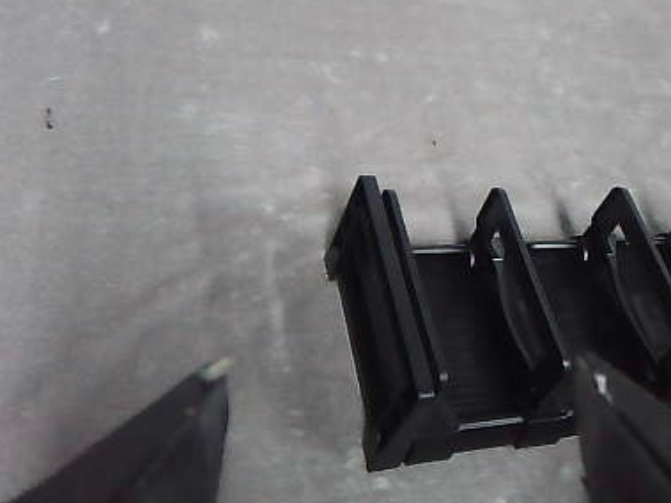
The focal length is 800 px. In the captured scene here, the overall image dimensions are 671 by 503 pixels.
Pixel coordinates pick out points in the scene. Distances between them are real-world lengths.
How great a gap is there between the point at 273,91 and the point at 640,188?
0.867 feet

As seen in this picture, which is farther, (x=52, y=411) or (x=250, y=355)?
(x=250, y=355)

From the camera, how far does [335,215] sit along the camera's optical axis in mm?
480

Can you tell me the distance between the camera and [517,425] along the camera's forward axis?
1.332 feet

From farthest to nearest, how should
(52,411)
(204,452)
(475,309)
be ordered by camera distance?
(475,309) → (52,411) → (204,452)

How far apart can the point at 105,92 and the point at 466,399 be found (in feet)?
0.919

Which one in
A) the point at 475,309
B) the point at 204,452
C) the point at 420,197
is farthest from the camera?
the point at 420,197

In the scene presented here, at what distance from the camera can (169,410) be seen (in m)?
0.107

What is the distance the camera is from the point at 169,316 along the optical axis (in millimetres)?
420

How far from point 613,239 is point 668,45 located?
0.294 m

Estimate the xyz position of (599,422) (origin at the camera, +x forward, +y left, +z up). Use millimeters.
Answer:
(105, -34, -22)

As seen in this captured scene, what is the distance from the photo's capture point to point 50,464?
14.51 inches

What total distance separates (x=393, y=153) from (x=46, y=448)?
26.6 cm

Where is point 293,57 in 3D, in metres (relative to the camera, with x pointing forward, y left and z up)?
(0.550, 0.029, 0.134)

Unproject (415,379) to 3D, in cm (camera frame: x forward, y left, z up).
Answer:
(33.9, -3.3, -5.3)

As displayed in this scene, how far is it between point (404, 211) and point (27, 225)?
210 mm

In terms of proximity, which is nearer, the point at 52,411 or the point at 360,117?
the point at 52,411

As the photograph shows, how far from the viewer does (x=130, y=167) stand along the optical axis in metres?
0.468

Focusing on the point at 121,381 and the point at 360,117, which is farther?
the point at 360,117

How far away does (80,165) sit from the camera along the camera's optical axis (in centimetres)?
46.0

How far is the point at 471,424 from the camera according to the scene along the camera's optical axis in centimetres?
39.8

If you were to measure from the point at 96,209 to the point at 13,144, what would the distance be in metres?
0.063

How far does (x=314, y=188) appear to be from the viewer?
488 mm
